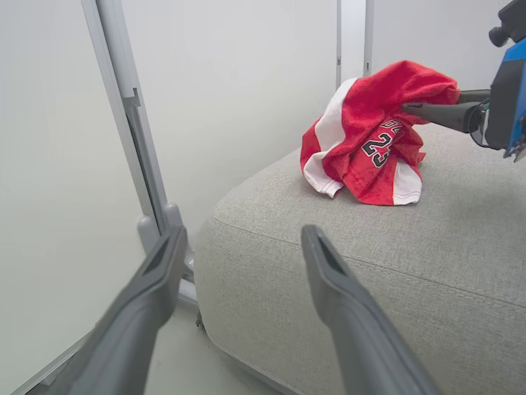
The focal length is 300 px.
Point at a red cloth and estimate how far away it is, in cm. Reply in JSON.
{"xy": [363, 155], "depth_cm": 34.7}
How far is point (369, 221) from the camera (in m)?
0.33
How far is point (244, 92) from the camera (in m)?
0.85
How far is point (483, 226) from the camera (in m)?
0.28
